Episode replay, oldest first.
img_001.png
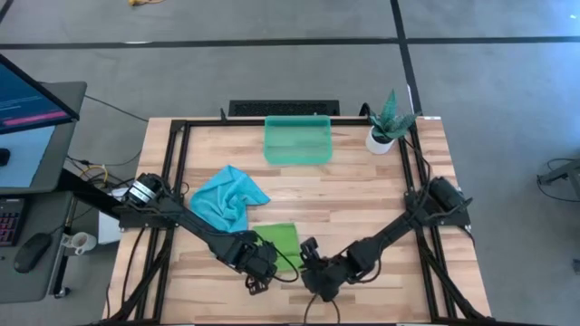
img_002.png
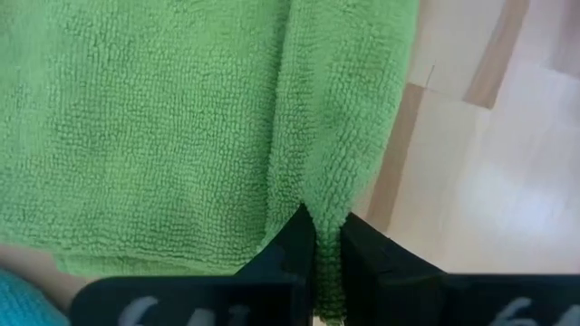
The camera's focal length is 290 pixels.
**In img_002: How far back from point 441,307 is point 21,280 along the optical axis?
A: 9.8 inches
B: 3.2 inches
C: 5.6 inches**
B

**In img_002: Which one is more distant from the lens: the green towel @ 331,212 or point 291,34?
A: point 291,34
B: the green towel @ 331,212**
A

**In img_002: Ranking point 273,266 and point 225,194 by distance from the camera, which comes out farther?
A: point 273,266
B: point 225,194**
B

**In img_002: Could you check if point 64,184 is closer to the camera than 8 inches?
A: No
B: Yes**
B

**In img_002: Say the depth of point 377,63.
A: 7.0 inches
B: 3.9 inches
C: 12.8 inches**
B

